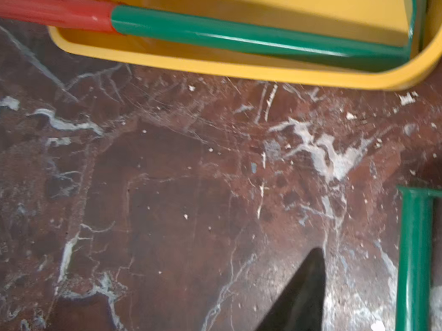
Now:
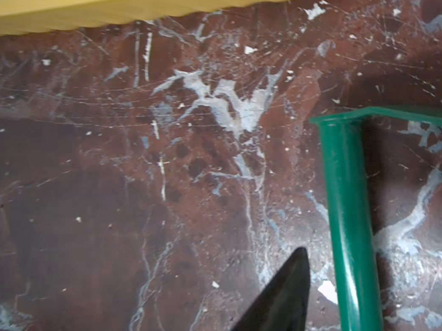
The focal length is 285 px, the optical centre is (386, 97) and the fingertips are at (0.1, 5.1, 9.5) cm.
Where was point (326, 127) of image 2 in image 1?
[410, 197]
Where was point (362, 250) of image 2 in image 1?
[421, 304]
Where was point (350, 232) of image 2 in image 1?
[414, 286]
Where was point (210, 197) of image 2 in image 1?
[296, 225]
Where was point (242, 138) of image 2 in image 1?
[332, 183]
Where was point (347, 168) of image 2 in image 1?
[420, 233]
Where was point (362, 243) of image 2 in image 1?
[421, 298]
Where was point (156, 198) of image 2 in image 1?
[252, 215]
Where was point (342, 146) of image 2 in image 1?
[419, 214]
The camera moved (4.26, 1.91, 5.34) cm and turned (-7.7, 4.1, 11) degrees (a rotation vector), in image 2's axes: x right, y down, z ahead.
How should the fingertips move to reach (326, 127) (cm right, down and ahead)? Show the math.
Same point in image 1: (410, 197)
Lens distortion: small
Corrected for the turn = (410, 197) rotated by (7.7, -4.1, -11) degrees = (403, 151)
Disparity in x = 403 − 326 = 77 px
Pixels from centre = 403 − 386 = 17 px
Depth = (focal length × move right − pixels from centre × move ahead) / disparity = (285 × 4.26 − 17 × 5.34) / 77 = (1214.1 − 90.78) / 77 = 1123.32 / 77 = 14.6 cm
Right of the camera = (x − centre x) × depth / focal length = (326 − 386) × 14.6 / 285 = -3.1 cm
Down from the camera = (y − centre y) × depth / focal length = (127 − 97) × 14.6 / 285 = 1.5 cm
Offset = (right, down, depth) − fingertips = (-3.1, 1.5, 14.6) − (0.1, 5.1, 9.5) = (-3.2, -3.6, 5.1) cm
Between the fingers? no
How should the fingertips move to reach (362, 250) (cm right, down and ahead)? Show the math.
Same point in image 1: (421, 304)
Lens distortion: small
Corrected for the turn = (421, 304) rotated by (7.7, -4.1, -11) degrees = (430, 242)
Disparity in x = 430 − 362 = 68 px
Pixels from centre = 430 − 386 = 44 px
Depth = (focal length × move right − pixels from centre × move ahead) / disparity = (285 × 4.26 − 44 × 5.34) / 68 = (1214.1 − 234.96) / 68 = 979.14 / 68 = 14.4 cm
Right of the camera ≈ -1.2 cm
Down from the camera ≈ 7.3 cm
Offset = (right, down, depth) − fingertips = (-1.2, 7.3, 14.4) − (0.1, 5.1, 9.5) = (-1.3, 2.2, 4.9) cm
Between the fingers? no
